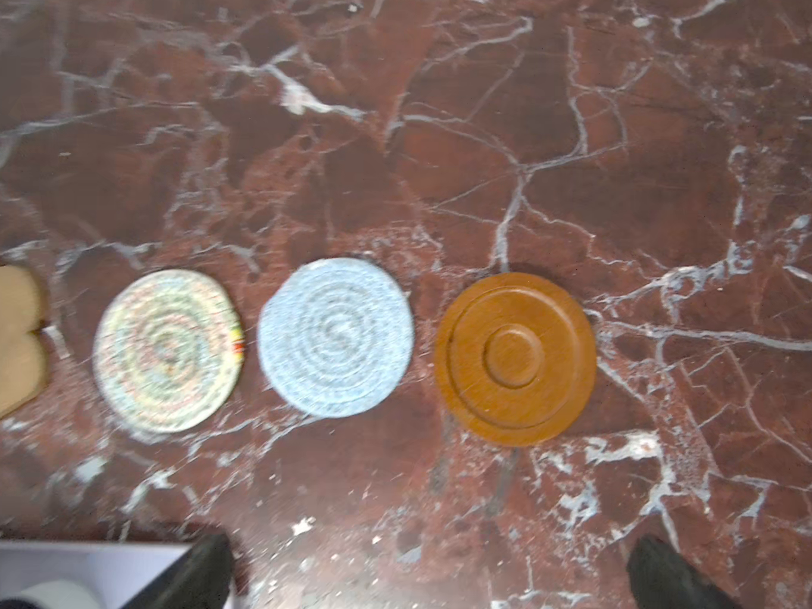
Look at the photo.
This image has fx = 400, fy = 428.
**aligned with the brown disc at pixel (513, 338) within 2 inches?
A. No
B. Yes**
A

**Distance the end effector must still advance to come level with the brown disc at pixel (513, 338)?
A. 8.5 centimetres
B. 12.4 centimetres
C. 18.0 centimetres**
C

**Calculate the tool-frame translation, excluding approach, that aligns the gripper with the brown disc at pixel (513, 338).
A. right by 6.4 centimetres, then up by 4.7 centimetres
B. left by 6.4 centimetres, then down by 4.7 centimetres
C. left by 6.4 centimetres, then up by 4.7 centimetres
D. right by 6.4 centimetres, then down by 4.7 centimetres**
D

